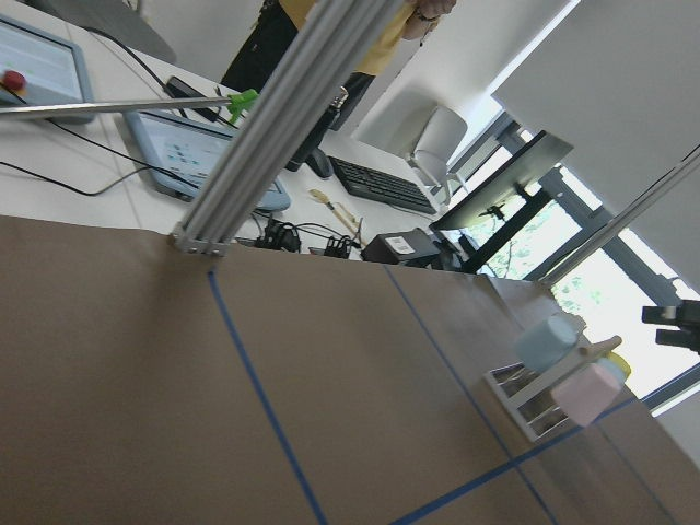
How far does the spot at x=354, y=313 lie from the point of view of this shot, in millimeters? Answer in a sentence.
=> The range from the camera to the spot at x=354, y=313 is 780mm.
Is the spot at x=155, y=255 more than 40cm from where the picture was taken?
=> yes
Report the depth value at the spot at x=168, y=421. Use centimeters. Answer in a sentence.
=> The camera sees the spot at x=168, y=421 at a depth of 46.3cm.
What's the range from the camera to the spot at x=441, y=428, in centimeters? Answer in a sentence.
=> The z-distance from the camera to the spot at x=441, y=428 is 71.9cm.
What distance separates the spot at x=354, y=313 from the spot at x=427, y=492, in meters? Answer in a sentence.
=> The distance separating the spot at x=354, y=313 and the spot at x=427, y=492 is roughly 0.275m.
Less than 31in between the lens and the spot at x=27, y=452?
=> yes
